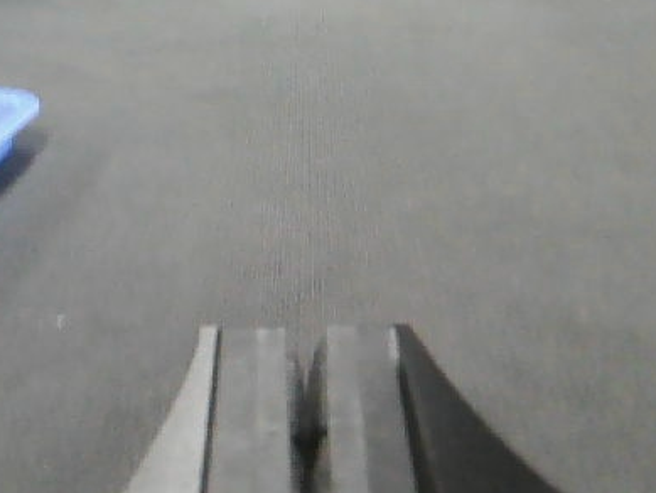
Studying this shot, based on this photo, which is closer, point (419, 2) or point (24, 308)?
point (24, 308)

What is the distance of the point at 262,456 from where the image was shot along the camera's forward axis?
0.093m

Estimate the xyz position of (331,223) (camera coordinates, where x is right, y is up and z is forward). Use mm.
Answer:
(2, 12, 450)

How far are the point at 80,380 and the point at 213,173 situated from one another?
0.662 ft

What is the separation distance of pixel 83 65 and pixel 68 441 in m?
0.464

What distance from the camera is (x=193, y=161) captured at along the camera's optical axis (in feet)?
1.726

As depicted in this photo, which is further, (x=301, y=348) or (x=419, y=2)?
(x=419, y=2)

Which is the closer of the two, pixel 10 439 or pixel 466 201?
pixel 10 439

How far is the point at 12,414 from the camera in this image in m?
0.320

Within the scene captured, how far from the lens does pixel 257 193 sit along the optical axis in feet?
1.588

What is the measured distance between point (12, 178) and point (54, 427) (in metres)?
0.237

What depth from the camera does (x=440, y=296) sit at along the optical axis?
398 mm

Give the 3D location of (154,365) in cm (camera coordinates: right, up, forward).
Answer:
(-7.1, -4.8, 34.5)

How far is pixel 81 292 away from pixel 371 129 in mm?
257

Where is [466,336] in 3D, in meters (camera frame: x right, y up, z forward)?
(0.059, -0.038, 0.368)

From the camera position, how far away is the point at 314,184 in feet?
1.610

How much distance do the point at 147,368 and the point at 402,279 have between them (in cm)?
13.1

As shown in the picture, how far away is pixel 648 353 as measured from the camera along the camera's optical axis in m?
0.360

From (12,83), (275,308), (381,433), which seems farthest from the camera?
(12,83)

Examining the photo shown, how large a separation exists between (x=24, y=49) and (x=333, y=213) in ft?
1.353

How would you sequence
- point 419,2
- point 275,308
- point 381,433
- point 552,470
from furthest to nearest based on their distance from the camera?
point 419,2
point 275,308
point 552,470
point 381,433

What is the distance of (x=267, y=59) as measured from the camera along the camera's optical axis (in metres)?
0.704

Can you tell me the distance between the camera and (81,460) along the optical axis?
30.0cm
